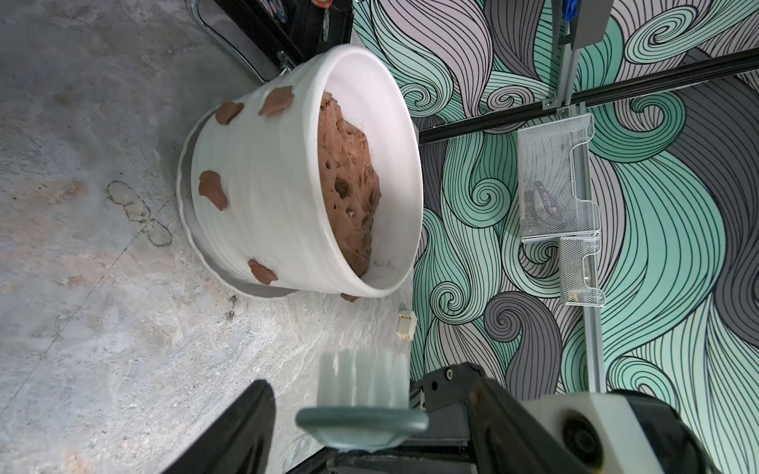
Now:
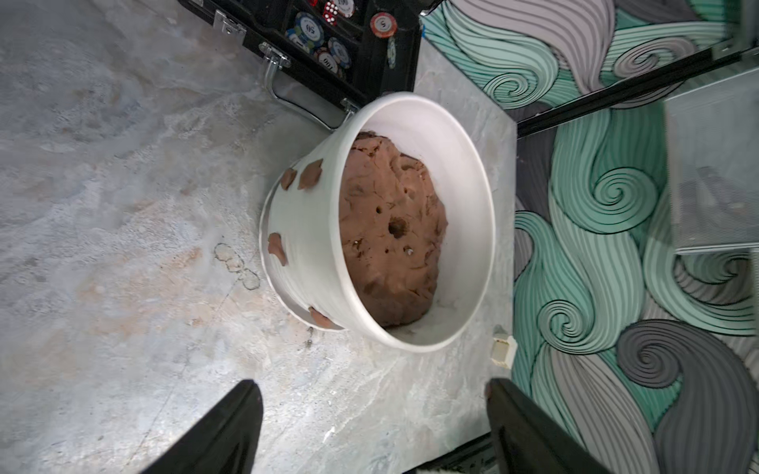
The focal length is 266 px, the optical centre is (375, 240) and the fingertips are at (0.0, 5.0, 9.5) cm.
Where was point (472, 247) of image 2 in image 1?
[405, 215]
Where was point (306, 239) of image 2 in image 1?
[265, 172]
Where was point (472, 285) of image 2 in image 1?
[407, 247]
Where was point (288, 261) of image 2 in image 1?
[229, 203]
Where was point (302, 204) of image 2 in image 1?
[260, 133]
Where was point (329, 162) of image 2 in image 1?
[303, 89]
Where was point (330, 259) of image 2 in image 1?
[306, 190]
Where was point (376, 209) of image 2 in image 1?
[325, 163]
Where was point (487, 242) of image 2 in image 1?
[417, 212]
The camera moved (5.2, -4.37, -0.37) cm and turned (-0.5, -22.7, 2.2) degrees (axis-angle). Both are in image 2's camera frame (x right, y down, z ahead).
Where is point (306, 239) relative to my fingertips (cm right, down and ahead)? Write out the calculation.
In image 1: (265, 172)
Lens distortion: small
Without the rotation = (265, 172) rotated by (0.5, 22.7, -2.2) degrees = (374, 177)
Parallax in x = 374 - 306 = 68 px
Pixels from centre = 374 - 375 = -1 px
Depth = (focal length · move right - pixels from centre · move ahead) / parallax = (266 · 5.2 - (-1) · (-0.37)) / 68 = (1383.2 - 0.37) / 68 = 1382.83 / 68 = 20.3 cm
Right of the camera = (x - centre x) · depth / focal length = (306 - 375) · 20.3 / 266 = -5.3 cm
Down from the camera = (y - centre y) · depth / focal length = (239 - 240) · 20.3 / 266 = -0.1 cm
From the fingertips = (right, down, depth) - fingertips = (-5.3, -0.1, 20.3) - (0.0, 5.0, 9.5) = (-5.3, -5.1, 10.8) cm
Between the fingers? no
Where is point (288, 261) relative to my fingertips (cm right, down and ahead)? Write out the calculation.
In image 1: (229, 203)
Lens distortion: small
Without the rotation = (229, 203) rotated by (0.5, 22.7, -2.2) degrees = (346, 208)
Parallax in x = 346 - 288 = 58 px
Pixels from centre = 346 - 375 = -29 px
Depth = (focal length · move right - pixels from centre · move ahead) / parallax = (266 · 5.2 - (-29) · (-0.37)) / 58 = (1383.2 - 10.73) / 58 = 1372.47 / 58 = 23.7 cm
Right of the camera = (x - centre x) · depth / focal length = (288 - 375) · 23.7 / 266 = -7.8 cm
Down from the camera = (y - centre y) · depth / focal length = (261 - 240) · 23.7 / 266 = 1.9 cm
From the fingertips = (right, down, depth) - fingertips = (-7.8, 1.9, 23.7) - (0.0, 5.0, 9.5) = (-7.8, -3.1, 14.2) cm
Between the fingers? no
